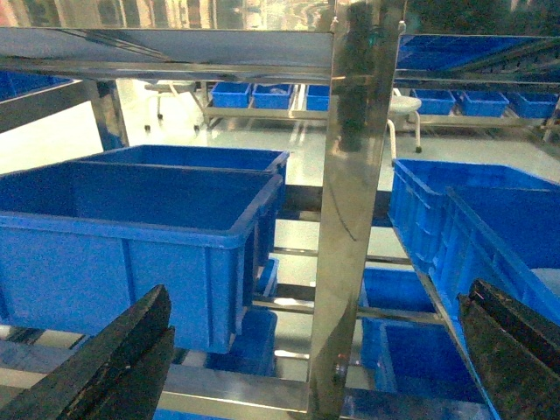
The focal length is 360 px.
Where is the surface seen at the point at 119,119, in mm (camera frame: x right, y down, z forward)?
(-506, -298, 1063)

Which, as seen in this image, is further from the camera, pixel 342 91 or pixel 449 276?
pixel 449 276

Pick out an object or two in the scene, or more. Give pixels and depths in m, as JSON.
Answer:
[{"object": "steel post", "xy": [354, 219], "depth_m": 0.262}]

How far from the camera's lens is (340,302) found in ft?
1.00

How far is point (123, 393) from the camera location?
76 millimetres

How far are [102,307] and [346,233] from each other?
1.162ft

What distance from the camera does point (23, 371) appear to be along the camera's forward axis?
17.15 inches

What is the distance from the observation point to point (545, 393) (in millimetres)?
76

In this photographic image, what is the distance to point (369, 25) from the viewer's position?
0.20 m

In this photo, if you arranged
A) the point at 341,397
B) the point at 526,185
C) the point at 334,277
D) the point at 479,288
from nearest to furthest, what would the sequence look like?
the point at 479,288 < the point at 334,277 < the point at 341,397 < the point at 526,185

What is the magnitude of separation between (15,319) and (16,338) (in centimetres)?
2.9

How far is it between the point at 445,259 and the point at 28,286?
2.008 ft

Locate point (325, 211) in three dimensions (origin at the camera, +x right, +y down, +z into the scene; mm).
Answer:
(29, -5, 266)

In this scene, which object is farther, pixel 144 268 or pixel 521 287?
pixel 144 268

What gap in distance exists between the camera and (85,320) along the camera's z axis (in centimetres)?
46.8

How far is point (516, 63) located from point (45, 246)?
0.61 metres

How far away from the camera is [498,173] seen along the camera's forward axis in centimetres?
99.6

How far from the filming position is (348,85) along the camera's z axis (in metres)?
0.22
